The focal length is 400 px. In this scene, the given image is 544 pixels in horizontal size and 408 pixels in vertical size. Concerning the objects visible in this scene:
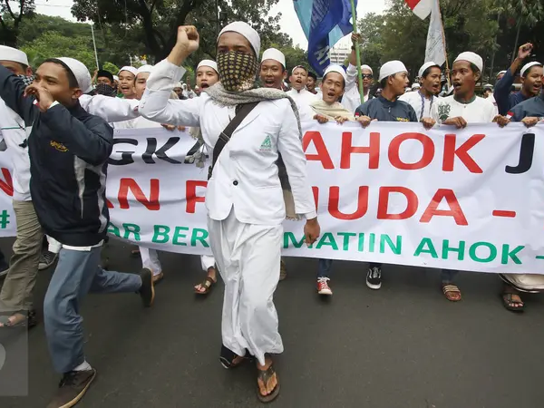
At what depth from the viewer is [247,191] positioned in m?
2.09

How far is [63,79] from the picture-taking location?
2.15m

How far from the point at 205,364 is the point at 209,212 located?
3.34 feet

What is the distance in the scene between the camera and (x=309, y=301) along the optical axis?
129 inches

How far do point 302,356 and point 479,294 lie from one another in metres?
1.71

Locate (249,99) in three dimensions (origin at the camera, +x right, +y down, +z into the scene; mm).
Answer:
(-110, -536, 2070)

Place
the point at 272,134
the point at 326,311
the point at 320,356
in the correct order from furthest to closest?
1. the point at 326,311
2. the point at 320,356
3. the point at 272,134

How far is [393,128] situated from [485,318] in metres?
1.62

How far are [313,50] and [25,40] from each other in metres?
61.4

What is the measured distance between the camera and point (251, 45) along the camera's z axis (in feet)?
7.02

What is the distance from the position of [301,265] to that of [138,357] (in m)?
1.82

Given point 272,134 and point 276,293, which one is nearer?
point 272,134

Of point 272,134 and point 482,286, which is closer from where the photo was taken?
point 272,134

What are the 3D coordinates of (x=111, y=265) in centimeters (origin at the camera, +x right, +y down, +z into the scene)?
(-158, 61, 412)

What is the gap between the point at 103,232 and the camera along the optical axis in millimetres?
2398

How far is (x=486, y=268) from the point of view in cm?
312

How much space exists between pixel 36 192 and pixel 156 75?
97cm

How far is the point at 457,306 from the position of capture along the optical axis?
10.1ft

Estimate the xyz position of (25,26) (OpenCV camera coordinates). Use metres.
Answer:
(-21.87, -15.83, 37.59)

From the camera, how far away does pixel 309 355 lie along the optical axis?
257 centimetres

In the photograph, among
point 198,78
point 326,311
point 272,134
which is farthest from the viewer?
point 198,78

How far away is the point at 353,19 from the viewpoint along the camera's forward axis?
3.91 m
